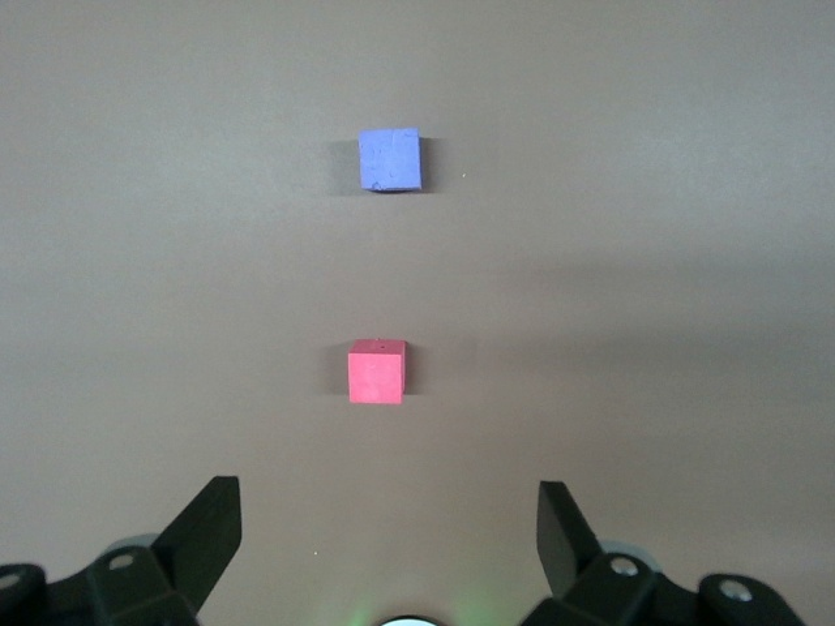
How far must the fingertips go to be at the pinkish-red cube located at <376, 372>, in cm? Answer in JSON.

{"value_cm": 40.6}

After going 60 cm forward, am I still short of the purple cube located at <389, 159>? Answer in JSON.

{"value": false}

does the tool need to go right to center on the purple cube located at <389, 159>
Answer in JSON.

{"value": false}

